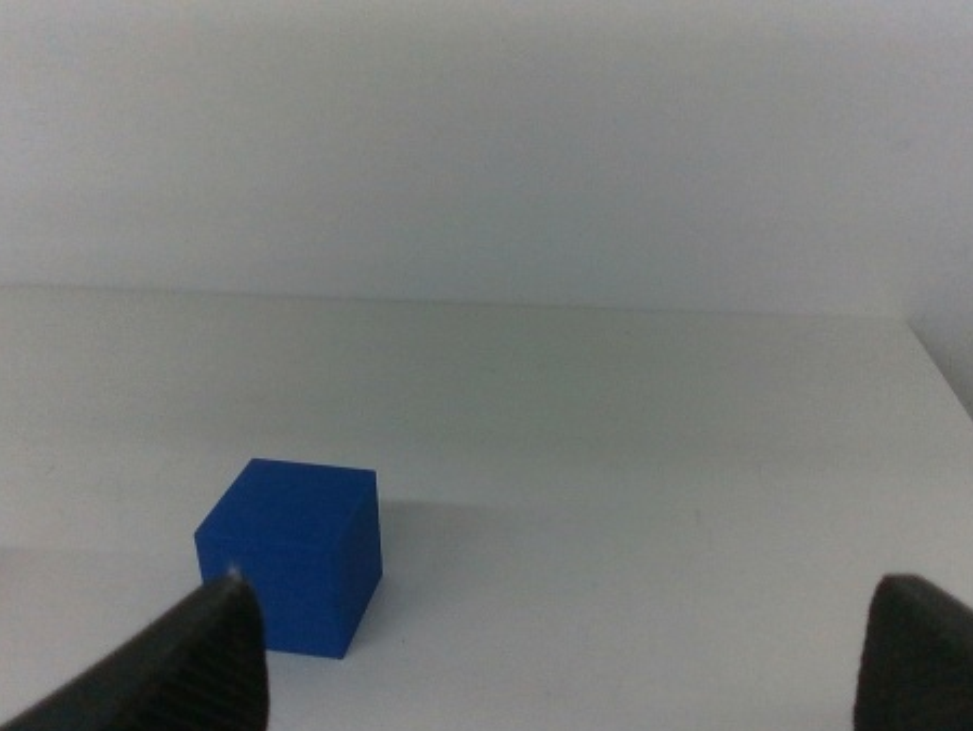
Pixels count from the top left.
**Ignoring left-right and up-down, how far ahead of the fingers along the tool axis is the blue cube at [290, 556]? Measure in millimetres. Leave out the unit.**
195

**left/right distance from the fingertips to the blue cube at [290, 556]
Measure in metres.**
0.082 to the left

